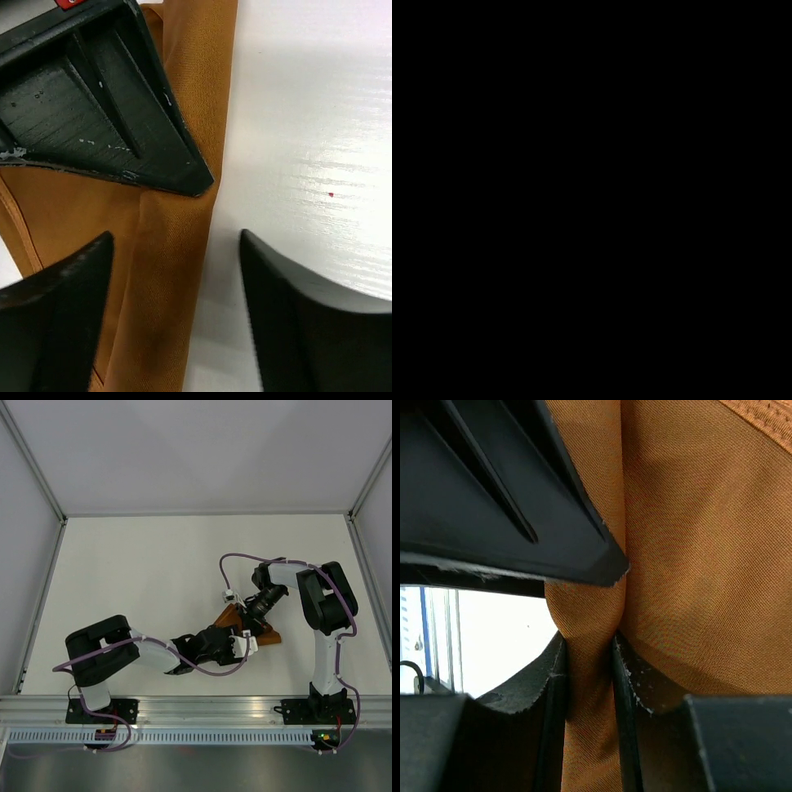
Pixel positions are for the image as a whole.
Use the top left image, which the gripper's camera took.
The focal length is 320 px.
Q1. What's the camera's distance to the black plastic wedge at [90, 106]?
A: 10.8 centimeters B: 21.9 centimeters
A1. A

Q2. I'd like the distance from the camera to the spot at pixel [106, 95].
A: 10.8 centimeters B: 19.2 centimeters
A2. A

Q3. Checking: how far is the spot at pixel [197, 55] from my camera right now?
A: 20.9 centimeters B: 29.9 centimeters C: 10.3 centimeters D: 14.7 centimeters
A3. D

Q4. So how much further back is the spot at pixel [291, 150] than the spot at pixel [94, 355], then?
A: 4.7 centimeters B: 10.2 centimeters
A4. A

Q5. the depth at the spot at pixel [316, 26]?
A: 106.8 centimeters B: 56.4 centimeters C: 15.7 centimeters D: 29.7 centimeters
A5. C

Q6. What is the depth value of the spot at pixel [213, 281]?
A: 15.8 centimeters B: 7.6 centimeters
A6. A

